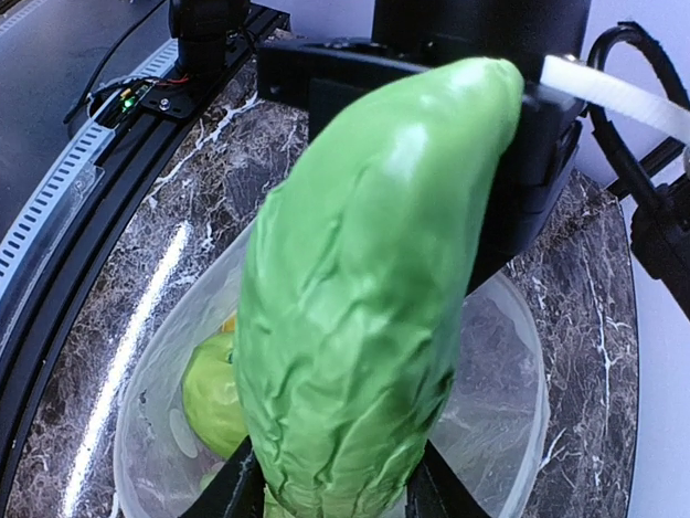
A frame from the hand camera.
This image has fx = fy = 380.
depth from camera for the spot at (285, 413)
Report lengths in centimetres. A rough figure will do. 6 cm
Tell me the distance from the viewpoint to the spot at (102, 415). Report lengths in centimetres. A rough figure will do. 25 cm
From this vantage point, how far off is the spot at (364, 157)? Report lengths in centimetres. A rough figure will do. 4 cm
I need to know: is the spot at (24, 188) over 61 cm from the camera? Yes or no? No
